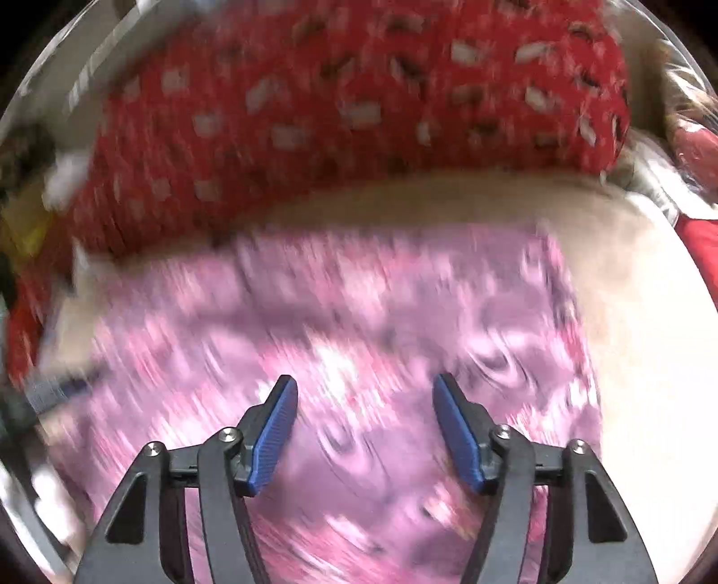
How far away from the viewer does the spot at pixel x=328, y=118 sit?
0.235 meters.

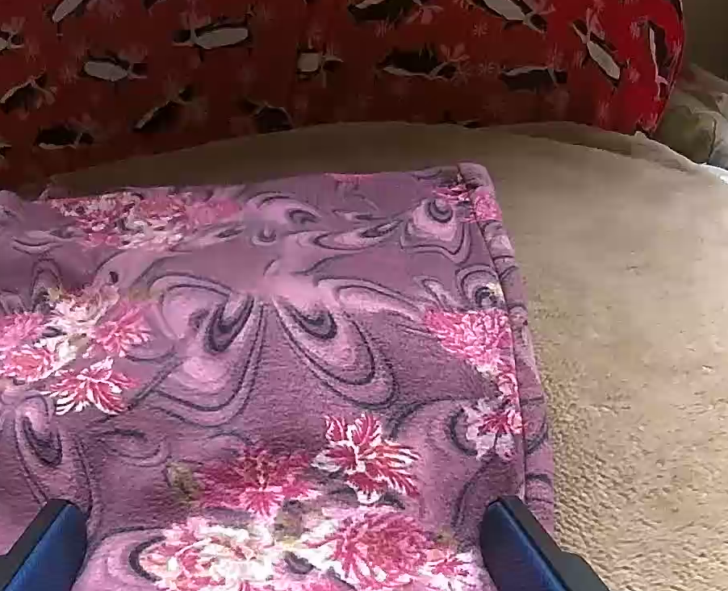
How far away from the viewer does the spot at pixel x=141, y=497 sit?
0.100 meters.

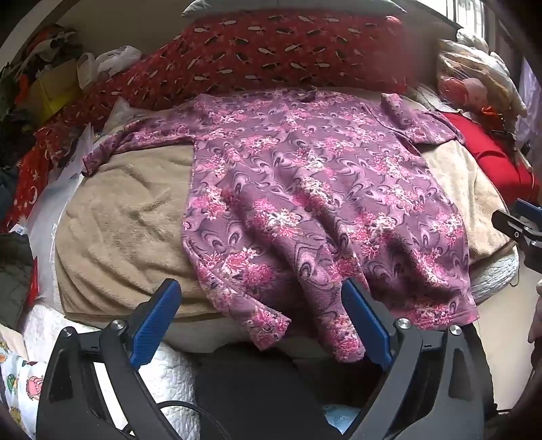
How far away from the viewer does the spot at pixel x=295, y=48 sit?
0.419 meters.

